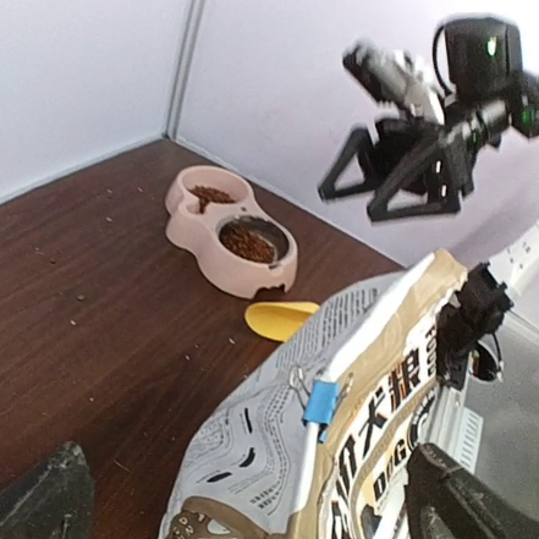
the blue clip lateral position vs fingertips:
right: 3.1 cm
lateral gap to the yellow scoop:
right: 3.6 cm
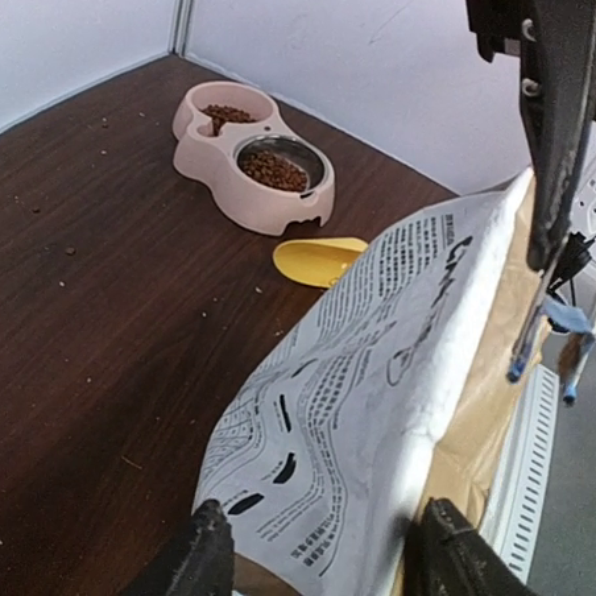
the yellow scoop lateral position vs fingertips:
left: 1.2 cm
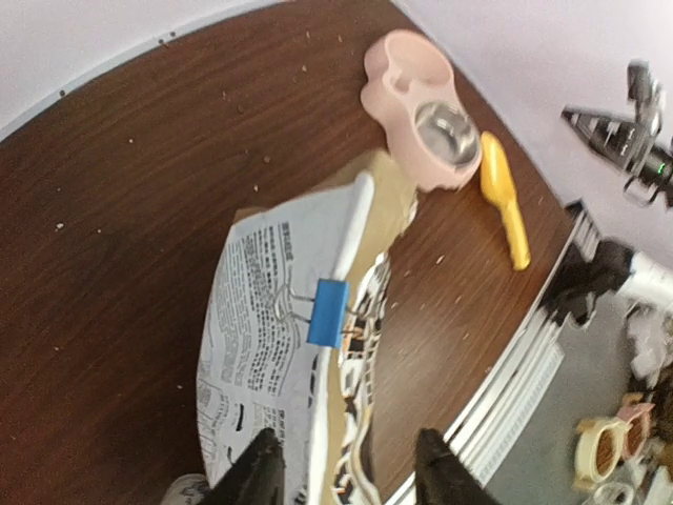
the blue clip lateral position vs fingertips:
left: 0.9 cm
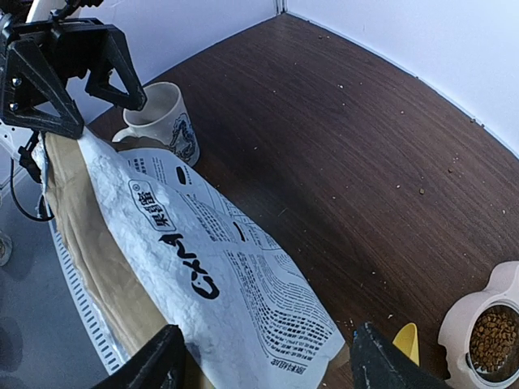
the yellow scoop lateral position vs fingertips:
right: 17.5 cm
